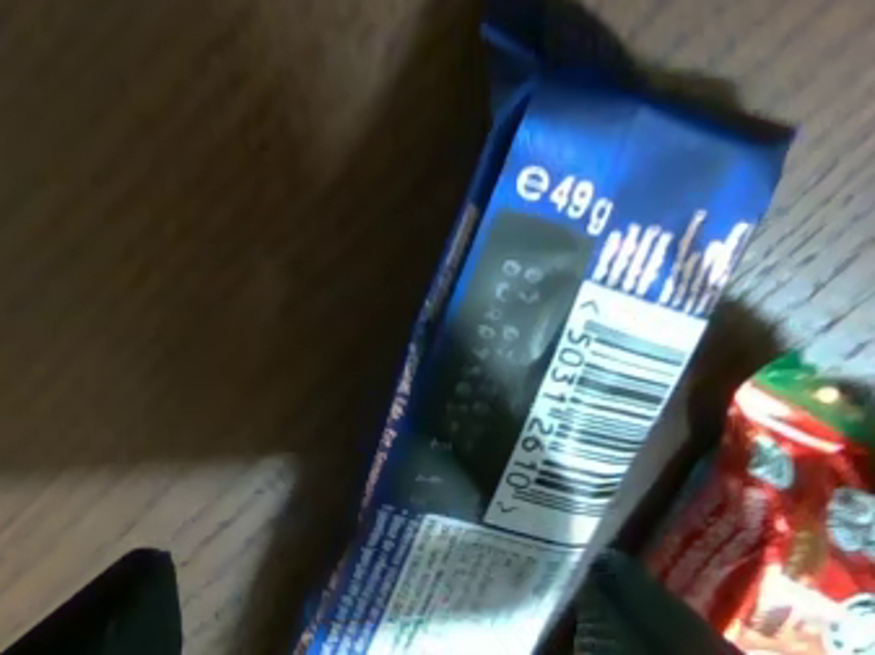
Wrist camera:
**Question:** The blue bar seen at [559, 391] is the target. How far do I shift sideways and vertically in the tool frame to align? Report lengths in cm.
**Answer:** Move 2.1 centimetres right and 2.2 centimetres up.

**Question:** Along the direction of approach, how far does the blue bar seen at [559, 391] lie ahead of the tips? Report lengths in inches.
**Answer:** 0.3 inches ahead.

